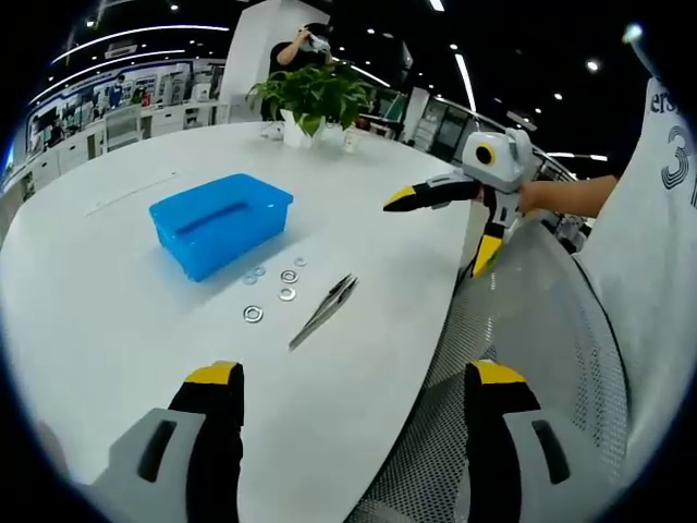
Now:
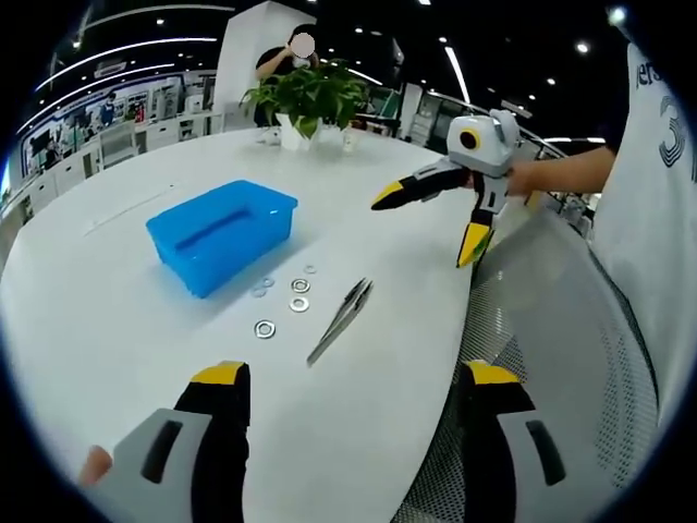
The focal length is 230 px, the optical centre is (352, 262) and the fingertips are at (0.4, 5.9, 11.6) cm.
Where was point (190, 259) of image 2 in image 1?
[188, 245]
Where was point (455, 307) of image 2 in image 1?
[439, 311]
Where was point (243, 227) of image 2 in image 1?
[240, 218]
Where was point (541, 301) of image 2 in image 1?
[528, 311]
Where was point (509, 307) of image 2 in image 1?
[498, 315]
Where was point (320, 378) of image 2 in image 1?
[301, 363]
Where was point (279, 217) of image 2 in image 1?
[275, 211]
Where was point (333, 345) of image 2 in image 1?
[315, 333]
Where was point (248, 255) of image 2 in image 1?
[243, 245]
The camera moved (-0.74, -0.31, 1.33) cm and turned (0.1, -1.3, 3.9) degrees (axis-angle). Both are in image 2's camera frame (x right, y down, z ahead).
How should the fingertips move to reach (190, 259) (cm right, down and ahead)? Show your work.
Same point in image 1: (188, 245)
Lens distortion: too large to triangulate
Estimated depth ≈ 16.1 cm
Right of the camera ≈ -13.8 cm
Down from the camera ≈ -0.2 cm
Offset = (right, down, depth) - fingertips = (-13.8, -0.2, 16.1) - (0.4, 5.9, 11.6) = (-14.2, -6.1, 4.5) cm
Is that point where the fingertips would close? no
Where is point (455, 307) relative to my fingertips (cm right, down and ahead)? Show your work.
Same point in image 1: (439, 311)
Lens distortion: small
With the camera's turn undone = (439, 311) rotated by (-0.1, 1.3, -3.9) degrees = (448, 306)
Disparity in x = 448 - 455 = -7 px, too small to triangulate
Estimated depth ≈ 25.9 cm
Right of the camera ≈ 12.8 cm
Down from the camera ≈ 5.6 cm
Offset = (right, down, depth) - fingertips = (12.8, 5.6, 25.9) - (0.4, 5.9, 11.6) = (12.4, -0.3, 14.3) cm
Is that point where the fingertips would close? no
